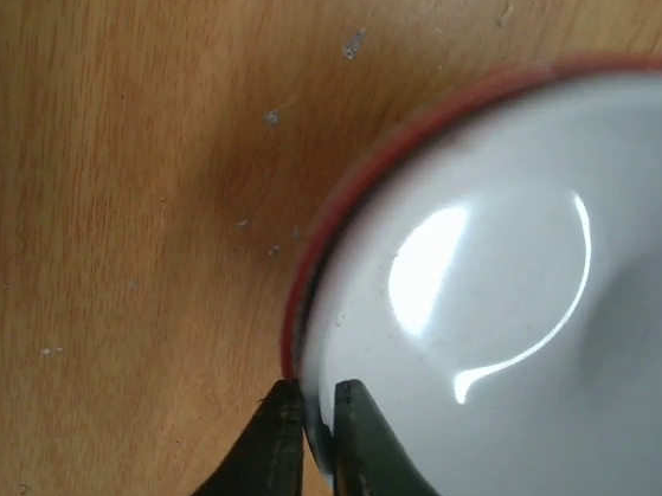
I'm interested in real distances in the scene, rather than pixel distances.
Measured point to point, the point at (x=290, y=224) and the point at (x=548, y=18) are 97 millimetres apart.
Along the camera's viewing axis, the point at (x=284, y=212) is 145 millimetres out.
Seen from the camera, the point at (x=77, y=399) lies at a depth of 161 millimetres.
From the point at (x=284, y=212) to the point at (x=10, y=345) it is 99 millimetres.
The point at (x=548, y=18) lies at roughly 134 millimetres from the camera.
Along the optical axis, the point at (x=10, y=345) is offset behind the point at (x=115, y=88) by 27 millimetres.
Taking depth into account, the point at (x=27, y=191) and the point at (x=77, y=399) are 78 millimetres apart.
